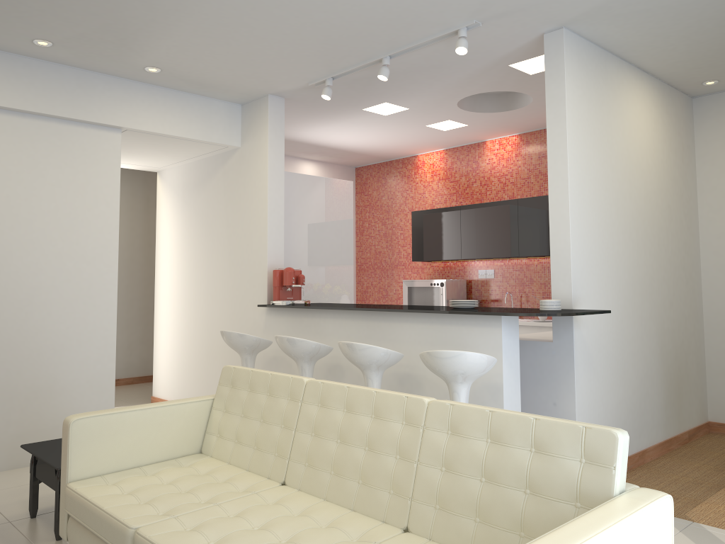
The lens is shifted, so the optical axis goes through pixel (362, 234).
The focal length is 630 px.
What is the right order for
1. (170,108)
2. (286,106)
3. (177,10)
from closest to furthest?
(177,10)
(170,108)
(286,106)

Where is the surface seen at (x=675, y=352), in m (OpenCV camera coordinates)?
(2.72, 1.02, 5.44)

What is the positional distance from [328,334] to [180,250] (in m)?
2.69

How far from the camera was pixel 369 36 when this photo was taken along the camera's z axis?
4585mm

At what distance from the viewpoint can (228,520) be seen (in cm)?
251

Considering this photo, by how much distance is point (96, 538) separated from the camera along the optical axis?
2.74 m

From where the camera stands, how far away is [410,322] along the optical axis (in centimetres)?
448

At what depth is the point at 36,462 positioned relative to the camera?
3784 mm

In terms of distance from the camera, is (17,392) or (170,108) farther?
(170,108)

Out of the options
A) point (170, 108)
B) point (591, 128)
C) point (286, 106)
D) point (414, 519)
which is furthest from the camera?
point (286, 106)

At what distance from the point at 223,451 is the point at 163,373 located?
13.7ft

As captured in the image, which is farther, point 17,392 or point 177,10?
point 17,392

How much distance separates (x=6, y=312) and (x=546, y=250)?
5.15 meters

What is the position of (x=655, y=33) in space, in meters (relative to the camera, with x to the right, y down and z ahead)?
(2.13, -1.46, 4.56)

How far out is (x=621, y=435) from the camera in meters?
1.96

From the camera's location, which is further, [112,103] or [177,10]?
[112,103]

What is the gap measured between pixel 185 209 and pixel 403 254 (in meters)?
3.17

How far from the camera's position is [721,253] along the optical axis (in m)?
5.87

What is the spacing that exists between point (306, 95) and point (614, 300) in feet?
10.8

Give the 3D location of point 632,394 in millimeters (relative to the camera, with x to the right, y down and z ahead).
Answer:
(2071, 1226, 4806)

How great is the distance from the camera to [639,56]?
501cm

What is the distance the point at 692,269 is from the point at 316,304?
3511 mm

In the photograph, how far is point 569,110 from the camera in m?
4.40
